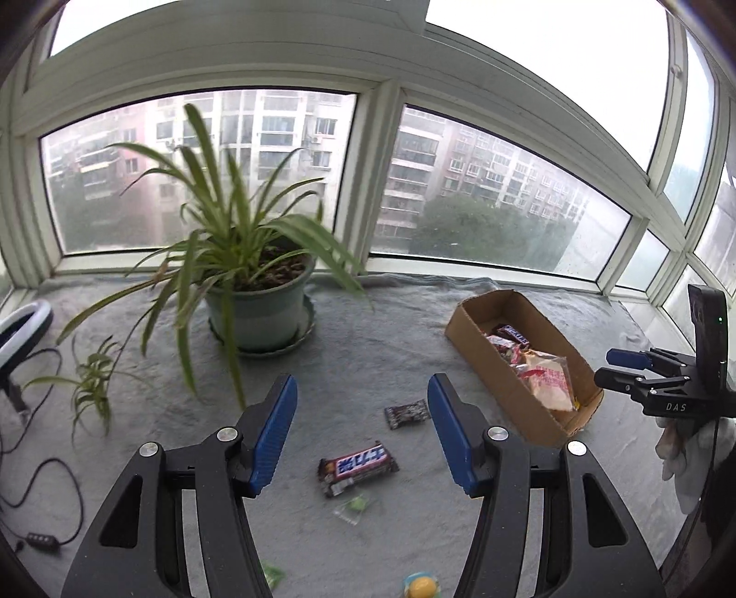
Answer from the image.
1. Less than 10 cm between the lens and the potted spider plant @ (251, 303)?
no
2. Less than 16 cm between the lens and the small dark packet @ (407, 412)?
no
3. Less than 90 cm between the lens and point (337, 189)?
yes
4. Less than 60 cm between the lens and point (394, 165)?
yes
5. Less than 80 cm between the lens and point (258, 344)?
yes
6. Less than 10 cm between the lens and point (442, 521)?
no
